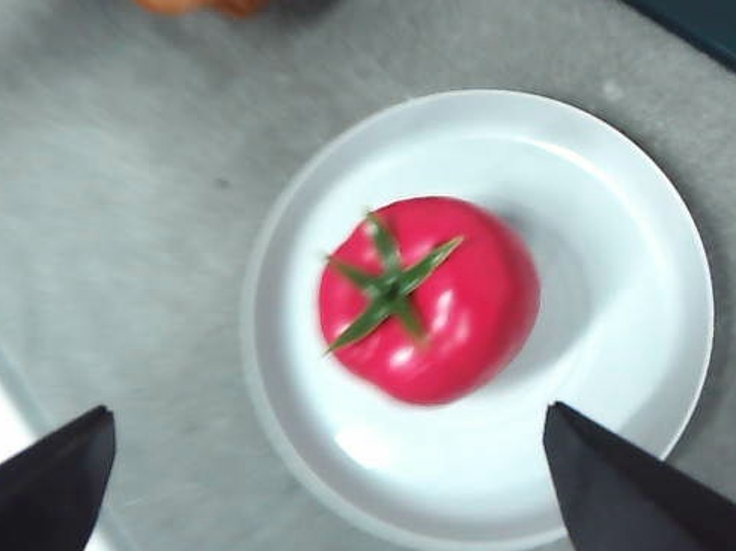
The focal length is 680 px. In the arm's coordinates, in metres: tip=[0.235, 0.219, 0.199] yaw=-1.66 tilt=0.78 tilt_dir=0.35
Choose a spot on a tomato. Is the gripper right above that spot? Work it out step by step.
Tomato: at (428, 300)
Going straight down, the gripper lands at: (488, 461)
Offset right in the image ≈ -0.008 m
Offset up in the image ≈ 0.051 m
Image right, in the arm's axes = (cos(yaw), sin(yaw)) = (cos(-1.66), sin(-1.66)) = (-0.089, -0.996)
Image up, in the arm's axes = (-sin(yaw), cos(yaw)) = (0.996, -0.089)
Move = offset right × image right + offset up × image up = -0.008 × (-0.089, -0.996) + 0.051 × (0.996, -0.089) = (0.052, 0.003) m
Target = tip + move = (0.235, 0.219) + (0.052, 0.003) = (0.287, 0.222) m
Distance to move = √(0.052² + 0.003²) = 0.052 m
Lined up (within 0.02 m)? 0.052 ≥ 0.02, so no
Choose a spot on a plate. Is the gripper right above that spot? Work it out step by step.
Plate: at (288, 357)
Going straight down, the gripper lands at: (488, 461)
Offset right in the image ≈ -0.085 m
Offset up in the image ≈ 0.044 m
Image right, in the arm's axes = (cos(yaw), sin(yaw)) = (cos(-1.66), sin(-1.66)) = (-0.089, -0.996)
Image up, in the arm's axes = (-sin(yaw), cos(yaw)) = (0.996, -0.089)
Move = offset right × image right + offset up × image up = -0.085 × (-0.089, -0.996) + 0.044 × (0.996, -0.089) = (0.051, 0.081) m
Target = tip + move = (0.235, 0.219) + (0.051, 0.081) = (0.286, 0.300) m
Distance to move = √(0.051² + 0.081²) = 0.096 m
Lined up (within 0.02 m)? 0.096 ≥ 0.02, so no
